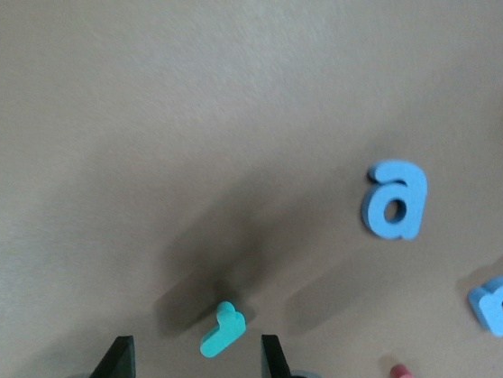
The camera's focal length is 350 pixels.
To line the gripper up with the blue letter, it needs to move 89 mm right.
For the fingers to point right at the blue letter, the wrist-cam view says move up.
